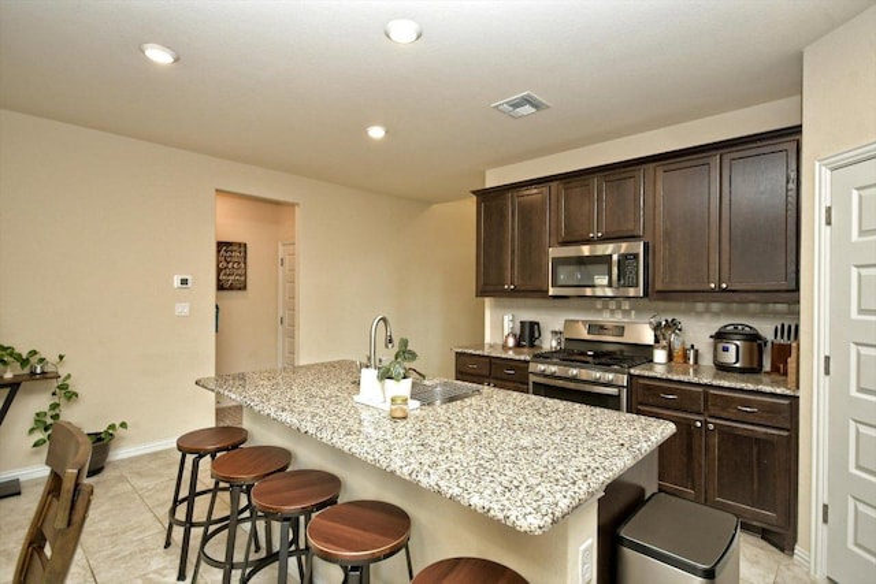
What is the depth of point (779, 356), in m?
2.782
